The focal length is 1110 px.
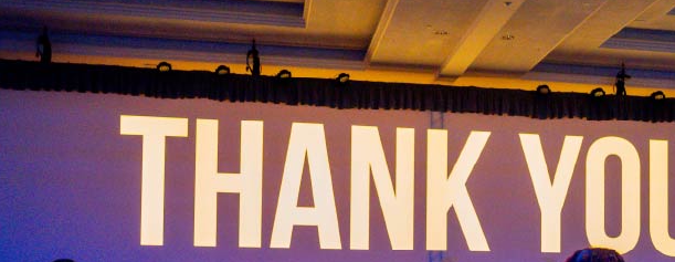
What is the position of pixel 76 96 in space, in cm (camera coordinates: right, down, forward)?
(-294, -38, 1272)

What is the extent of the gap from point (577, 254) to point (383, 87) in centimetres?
1042

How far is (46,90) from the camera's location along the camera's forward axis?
1262cm

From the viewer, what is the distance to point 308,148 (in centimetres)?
1310

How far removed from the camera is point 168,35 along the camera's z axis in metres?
12.7

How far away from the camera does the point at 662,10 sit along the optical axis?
10817 millimetres

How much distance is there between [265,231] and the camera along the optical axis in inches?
509

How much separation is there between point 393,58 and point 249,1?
72.9 inches

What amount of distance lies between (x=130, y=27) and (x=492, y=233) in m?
4.85

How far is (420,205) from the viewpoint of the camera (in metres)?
13.2

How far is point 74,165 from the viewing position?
12.6 meters

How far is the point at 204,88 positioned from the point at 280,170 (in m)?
1.29

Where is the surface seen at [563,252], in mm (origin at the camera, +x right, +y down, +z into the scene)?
(2784, 1493, 13497)

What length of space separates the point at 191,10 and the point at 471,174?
3953mm

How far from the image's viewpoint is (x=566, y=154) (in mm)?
13532

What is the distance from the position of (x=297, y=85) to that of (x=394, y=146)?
1.38 m

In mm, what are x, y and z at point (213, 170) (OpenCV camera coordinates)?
(-1424, 460, 12875)

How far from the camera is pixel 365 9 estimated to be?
36.9 feet
